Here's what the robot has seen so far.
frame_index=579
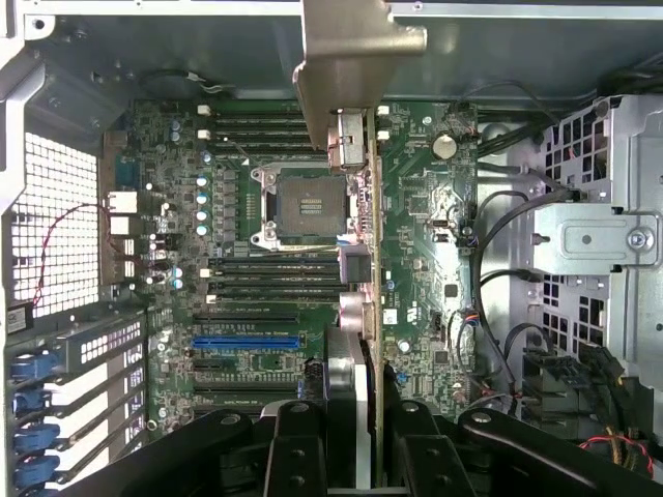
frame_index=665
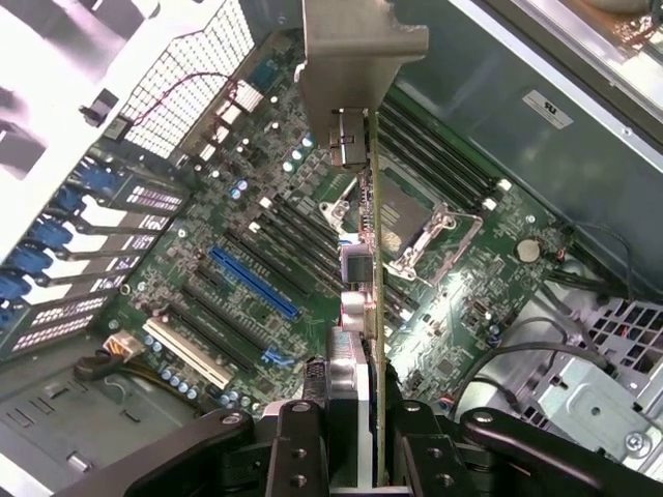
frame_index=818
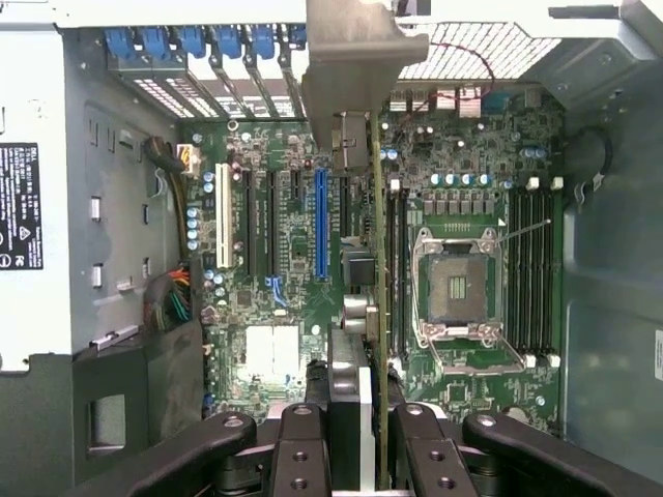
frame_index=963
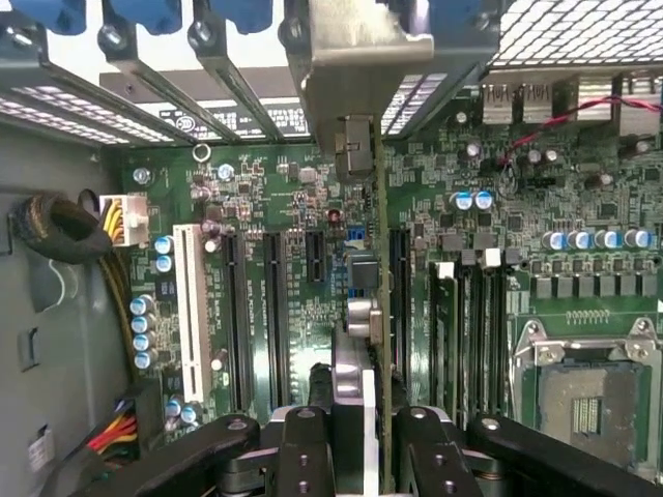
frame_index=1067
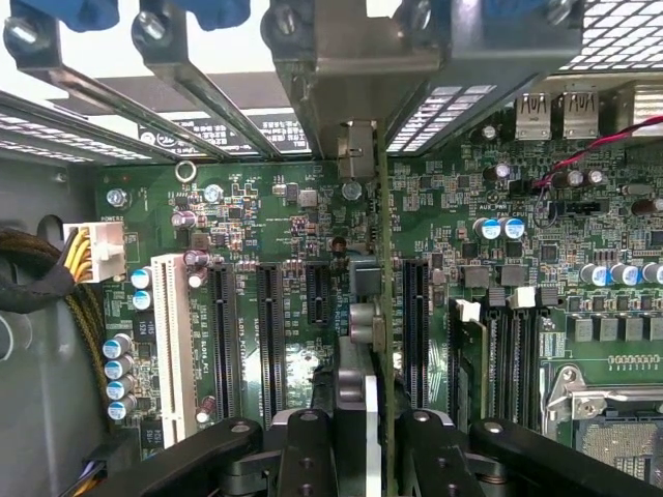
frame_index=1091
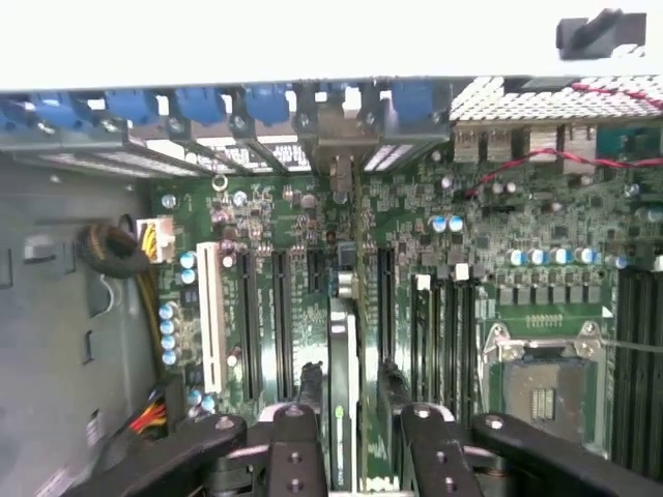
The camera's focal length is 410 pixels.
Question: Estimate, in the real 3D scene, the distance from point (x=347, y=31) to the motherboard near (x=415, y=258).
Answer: 16.9 cm

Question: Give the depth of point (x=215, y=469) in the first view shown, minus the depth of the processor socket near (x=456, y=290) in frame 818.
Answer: -25.6 cm

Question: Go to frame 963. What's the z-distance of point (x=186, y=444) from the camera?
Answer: 9.0 cm

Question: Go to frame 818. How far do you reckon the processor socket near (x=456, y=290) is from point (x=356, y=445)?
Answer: 26.0 cm

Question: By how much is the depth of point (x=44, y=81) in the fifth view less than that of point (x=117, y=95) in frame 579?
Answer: 21.5 cm

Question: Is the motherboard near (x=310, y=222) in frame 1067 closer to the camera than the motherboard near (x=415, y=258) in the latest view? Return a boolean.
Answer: true

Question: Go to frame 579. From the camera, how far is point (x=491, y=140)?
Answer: 35.8 cm

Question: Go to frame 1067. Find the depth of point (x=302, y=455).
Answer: 8.4 cm

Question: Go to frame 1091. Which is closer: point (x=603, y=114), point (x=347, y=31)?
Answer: point (x=347, y=31)

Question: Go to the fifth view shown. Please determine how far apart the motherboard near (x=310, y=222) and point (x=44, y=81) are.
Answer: 11.1 cm

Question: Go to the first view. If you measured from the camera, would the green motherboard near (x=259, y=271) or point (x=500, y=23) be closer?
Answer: point (x=500, y=23)

